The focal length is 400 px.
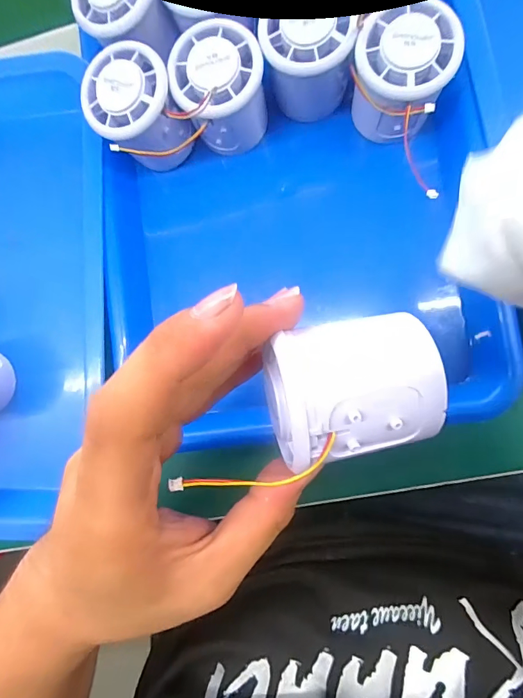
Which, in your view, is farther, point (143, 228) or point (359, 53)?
point (143, 228)

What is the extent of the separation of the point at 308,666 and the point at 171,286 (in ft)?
0.875

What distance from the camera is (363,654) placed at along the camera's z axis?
0.822 ft

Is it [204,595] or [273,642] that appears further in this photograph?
[273,642]

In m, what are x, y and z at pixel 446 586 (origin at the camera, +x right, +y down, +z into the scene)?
(0.127, 0.164, 0.277)

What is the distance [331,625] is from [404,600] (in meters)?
0.052

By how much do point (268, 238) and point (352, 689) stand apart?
0.303 m

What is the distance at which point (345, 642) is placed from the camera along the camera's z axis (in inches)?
10.13

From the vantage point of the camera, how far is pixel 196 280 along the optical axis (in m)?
0.307

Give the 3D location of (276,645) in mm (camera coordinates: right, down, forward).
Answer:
(10, 196, 266)

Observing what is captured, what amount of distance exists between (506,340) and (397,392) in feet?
0.463

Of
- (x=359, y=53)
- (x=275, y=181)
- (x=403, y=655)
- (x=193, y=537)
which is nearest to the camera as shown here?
(x=193, y=537)

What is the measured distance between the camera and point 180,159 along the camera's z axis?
0.285 m

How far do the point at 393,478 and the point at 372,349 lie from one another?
0.581 ft

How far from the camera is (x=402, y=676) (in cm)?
24.2

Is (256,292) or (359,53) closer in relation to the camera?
(359,53)

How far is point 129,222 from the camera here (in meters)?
0.281

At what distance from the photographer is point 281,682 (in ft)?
0.820

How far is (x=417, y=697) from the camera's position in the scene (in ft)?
0.771

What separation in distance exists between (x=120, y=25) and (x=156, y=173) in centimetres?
8.4

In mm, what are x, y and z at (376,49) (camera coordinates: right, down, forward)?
(63, -164, 221)

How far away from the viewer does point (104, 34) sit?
0.252 metres

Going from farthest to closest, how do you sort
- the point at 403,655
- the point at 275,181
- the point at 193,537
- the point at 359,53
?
the point at 275,181
the point at 403,655
the point at 359,53
the point at 193,537
